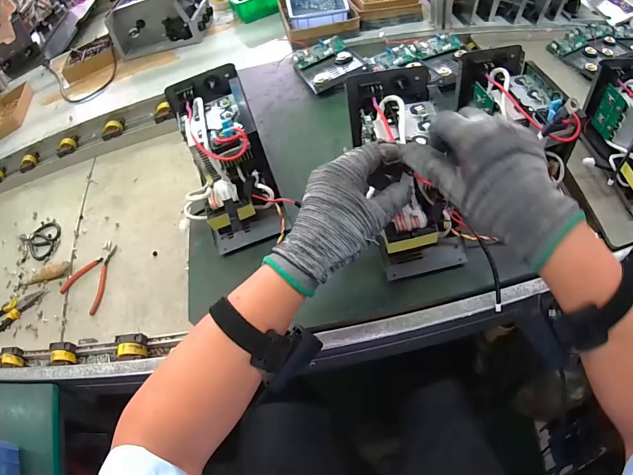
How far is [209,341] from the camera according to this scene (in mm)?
311

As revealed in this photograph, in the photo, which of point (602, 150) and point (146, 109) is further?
point (146, 109)

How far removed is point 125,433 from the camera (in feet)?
0.915

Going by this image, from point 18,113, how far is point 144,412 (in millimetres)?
1155

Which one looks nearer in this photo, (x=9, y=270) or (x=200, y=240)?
(x=200, y=240)

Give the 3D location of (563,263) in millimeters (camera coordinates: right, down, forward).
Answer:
(184, 21, 253)

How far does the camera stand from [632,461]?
0.201 metres

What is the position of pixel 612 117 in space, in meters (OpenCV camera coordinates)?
(0.481, -0.190, 0.485)

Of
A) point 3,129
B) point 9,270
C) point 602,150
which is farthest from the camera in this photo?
point 3,129

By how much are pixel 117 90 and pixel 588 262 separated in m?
1.029

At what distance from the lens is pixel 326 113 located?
684 mm

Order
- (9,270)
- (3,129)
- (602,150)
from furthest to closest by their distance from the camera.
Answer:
(3,129)
(9,270)
(602,150)

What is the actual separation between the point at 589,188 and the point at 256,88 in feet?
2.116

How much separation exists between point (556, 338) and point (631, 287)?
8.1 cm

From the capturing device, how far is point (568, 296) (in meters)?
0.255

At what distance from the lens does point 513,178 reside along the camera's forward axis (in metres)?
0.271

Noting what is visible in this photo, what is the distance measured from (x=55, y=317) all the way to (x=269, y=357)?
560 mm

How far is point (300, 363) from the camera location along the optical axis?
0.378m

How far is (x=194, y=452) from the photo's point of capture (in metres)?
0.286

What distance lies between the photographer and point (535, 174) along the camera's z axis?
274 millimetres

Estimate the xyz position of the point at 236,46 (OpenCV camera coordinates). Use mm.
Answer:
(-200, -472, 883)

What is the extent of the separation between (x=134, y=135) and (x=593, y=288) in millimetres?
925
